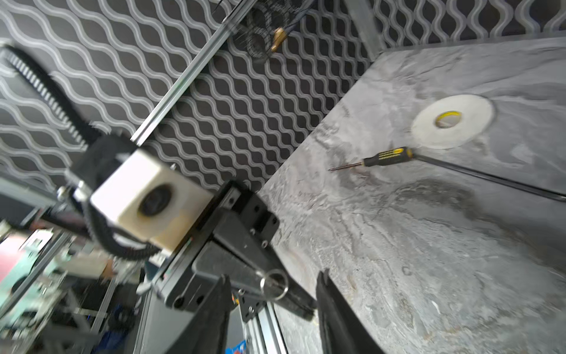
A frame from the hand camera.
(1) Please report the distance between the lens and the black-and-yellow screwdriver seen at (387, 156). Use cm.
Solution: roughly 40.9 centimetres
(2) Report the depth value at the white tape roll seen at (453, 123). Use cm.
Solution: roughly 37.7 centimetres
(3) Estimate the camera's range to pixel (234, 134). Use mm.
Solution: roughly 672 millimetres
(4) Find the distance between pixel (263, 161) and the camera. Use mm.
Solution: roughly 749 millimetres
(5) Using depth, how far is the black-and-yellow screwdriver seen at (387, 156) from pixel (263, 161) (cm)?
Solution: roughly 43.7 centimetres
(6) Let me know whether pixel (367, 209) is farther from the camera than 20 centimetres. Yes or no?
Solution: yes
